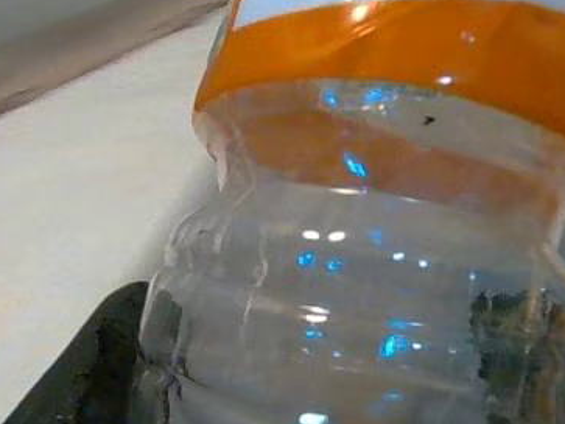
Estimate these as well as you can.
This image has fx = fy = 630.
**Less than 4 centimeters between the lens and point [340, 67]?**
Nope.

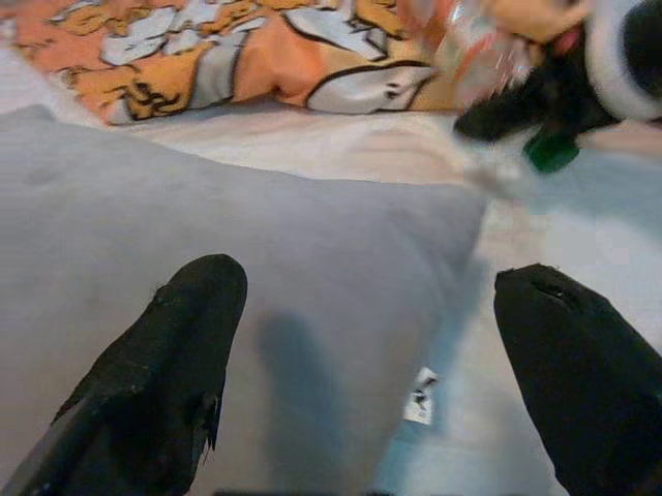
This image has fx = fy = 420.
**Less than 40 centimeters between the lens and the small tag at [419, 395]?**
Yep.

